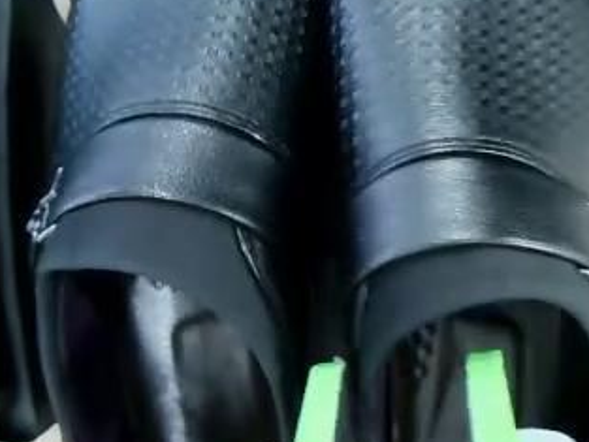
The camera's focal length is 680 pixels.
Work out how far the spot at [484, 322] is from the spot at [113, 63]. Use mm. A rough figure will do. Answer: approximately 117 mm
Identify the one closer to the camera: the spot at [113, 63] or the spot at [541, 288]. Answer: the spot at [541, 288]
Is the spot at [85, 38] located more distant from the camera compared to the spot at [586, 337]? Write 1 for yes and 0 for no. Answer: 1
